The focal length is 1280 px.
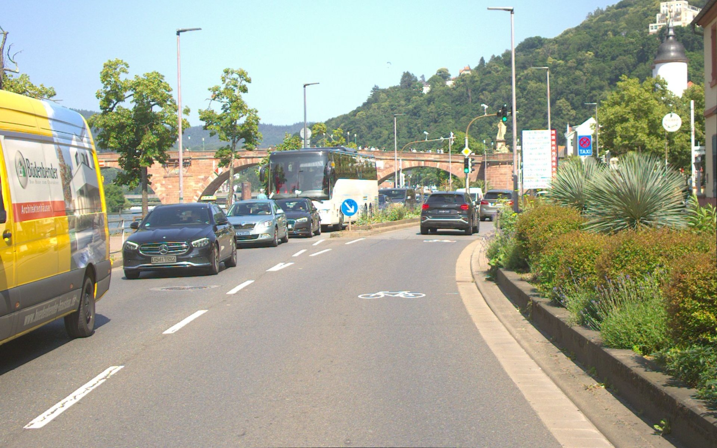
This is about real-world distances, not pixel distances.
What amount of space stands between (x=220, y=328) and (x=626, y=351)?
6.74m

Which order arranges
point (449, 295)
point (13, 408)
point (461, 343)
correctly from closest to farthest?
point (13, 408)
point (461, 343)
point (449, 295)

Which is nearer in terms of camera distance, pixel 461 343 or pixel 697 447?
pixel 697 447

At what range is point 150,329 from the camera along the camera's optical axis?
50.3ft

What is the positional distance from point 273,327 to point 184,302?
14.9ft

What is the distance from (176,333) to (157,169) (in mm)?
32918

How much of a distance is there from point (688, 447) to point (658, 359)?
2343 millimetres

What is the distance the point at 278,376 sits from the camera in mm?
10930

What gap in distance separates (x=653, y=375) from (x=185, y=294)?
13.4 m

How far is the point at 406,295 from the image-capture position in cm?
1912

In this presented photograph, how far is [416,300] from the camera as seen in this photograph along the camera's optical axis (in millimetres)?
18470

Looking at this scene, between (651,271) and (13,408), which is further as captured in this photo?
(651,271)

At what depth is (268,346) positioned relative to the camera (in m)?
13.3

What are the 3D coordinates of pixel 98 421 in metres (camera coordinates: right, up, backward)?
(-1.77, -1.38, -8.78)

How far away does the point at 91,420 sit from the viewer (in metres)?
8.84

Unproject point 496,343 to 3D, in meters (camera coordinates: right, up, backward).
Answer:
(1.42, -1.25, -12.92)

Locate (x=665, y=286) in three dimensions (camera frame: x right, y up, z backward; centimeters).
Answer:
(244, -52, -1008)

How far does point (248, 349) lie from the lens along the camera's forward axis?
12906 mm

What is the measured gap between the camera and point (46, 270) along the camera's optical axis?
1210 centimetres

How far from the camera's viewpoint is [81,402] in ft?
31.8

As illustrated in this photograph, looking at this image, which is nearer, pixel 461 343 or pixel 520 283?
pixel 461 343

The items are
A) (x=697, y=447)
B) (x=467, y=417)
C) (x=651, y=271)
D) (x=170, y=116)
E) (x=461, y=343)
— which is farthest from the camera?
(x=170, y=116)

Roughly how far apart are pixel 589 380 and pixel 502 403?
1.05 meters
